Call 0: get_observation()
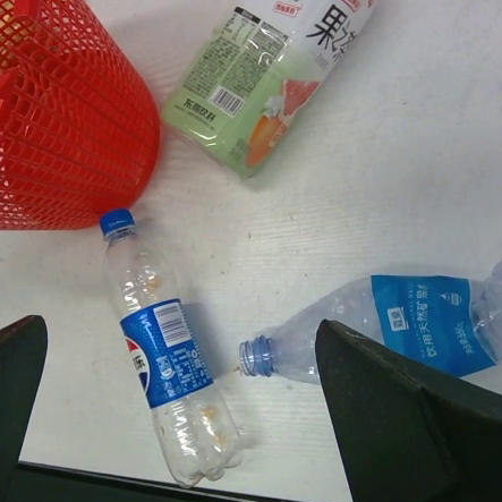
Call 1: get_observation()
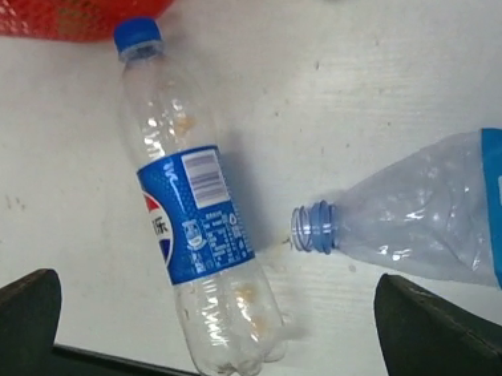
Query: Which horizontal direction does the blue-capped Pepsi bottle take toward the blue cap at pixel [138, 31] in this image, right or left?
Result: left
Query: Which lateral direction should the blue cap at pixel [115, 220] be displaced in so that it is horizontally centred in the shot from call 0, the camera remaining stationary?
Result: right
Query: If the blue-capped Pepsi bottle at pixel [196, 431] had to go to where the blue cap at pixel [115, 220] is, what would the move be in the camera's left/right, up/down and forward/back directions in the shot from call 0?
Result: left: 7.0 centimeters, up: 17.0 centimeters, forward: 5.0 centimeters
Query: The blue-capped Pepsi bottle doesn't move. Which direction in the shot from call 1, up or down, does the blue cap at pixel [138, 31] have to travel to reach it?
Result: down
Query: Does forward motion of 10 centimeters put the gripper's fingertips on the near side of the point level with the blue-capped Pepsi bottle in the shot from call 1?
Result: no
